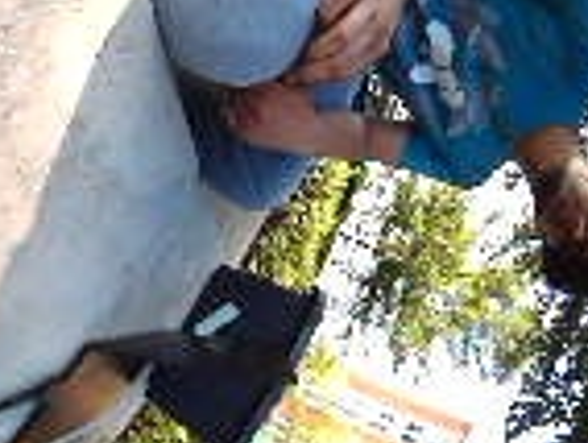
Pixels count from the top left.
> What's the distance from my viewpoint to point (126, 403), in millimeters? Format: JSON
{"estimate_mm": 730}
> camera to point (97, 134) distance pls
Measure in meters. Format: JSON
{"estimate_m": 0.186}
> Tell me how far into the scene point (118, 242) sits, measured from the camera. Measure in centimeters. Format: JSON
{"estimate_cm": 28.6}
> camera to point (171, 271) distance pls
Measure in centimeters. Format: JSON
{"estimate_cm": 50.3}
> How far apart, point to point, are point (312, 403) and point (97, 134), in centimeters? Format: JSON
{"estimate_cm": 645.2}
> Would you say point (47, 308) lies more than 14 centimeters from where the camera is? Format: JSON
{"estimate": true}
